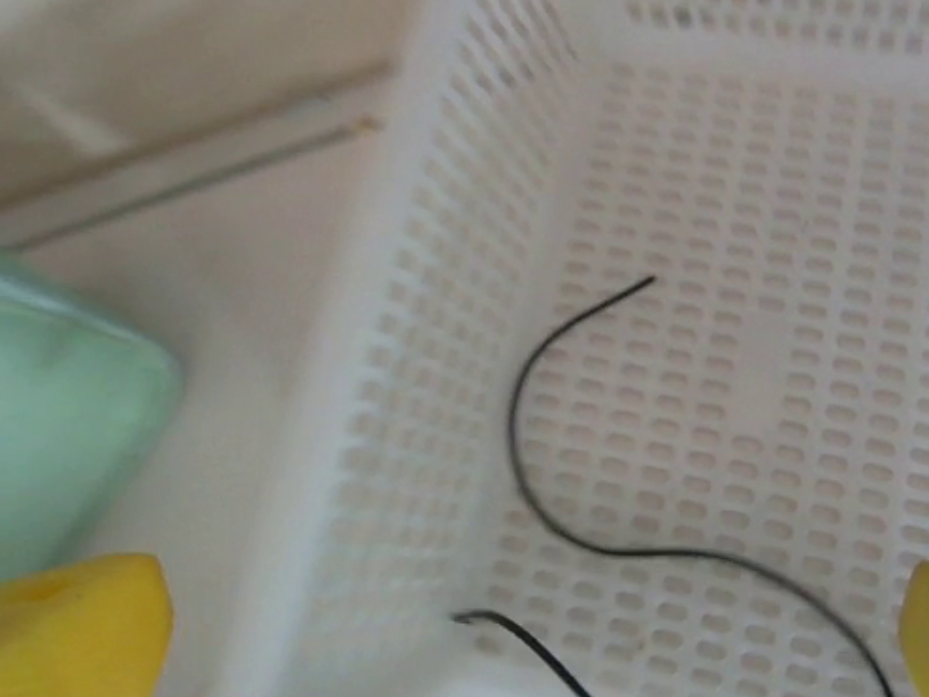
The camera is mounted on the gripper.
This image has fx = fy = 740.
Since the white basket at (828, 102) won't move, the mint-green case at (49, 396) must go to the right in the image to meet it.
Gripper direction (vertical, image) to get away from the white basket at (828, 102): down.
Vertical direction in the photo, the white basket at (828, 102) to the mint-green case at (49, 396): down.
